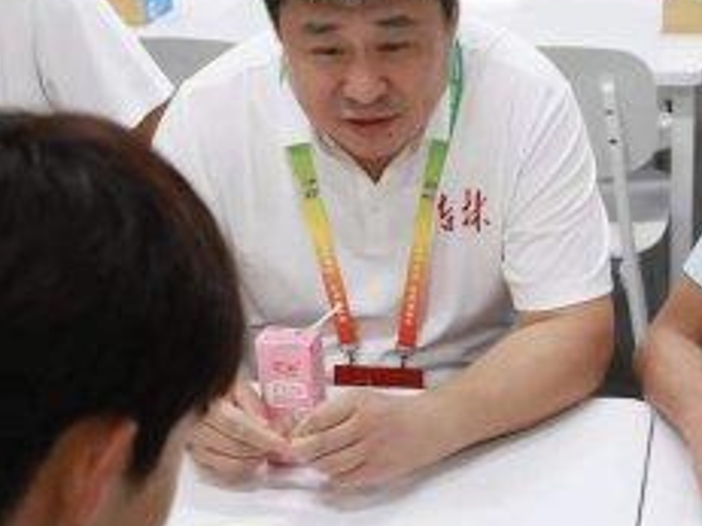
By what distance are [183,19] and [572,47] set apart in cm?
121

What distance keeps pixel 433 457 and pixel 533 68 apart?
602mm

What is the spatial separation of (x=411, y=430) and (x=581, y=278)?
408mm

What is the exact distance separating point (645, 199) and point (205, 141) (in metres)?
1.54

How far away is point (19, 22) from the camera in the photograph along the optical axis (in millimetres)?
2504

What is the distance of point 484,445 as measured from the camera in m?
1.77

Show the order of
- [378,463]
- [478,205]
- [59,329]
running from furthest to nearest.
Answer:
[478,205]
[378,463]
[59,329]

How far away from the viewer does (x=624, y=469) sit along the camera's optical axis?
170 cm

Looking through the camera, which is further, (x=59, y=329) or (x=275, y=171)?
(x=275, y=171)

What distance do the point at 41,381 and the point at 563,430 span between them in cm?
111

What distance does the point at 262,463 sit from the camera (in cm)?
174

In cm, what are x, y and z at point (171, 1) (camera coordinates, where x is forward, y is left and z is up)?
(391, 48, 70)

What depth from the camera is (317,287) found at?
207cm

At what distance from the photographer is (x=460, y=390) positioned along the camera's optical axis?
1.74 m

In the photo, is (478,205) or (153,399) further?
(478,205)

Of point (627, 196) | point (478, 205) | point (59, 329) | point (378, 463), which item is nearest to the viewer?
point (59, 329)

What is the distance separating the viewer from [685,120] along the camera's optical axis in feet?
10.5

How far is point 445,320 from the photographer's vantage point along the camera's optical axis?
2.07 m

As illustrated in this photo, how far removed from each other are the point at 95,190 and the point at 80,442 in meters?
0.14

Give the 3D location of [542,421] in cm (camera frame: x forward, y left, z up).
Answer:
(180, -23, -19)

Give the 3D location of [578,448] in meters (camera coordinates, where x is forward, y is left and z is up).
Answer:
(1.75, -0.27, -0.22)

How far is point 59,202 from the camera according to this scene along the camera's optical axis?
791mm
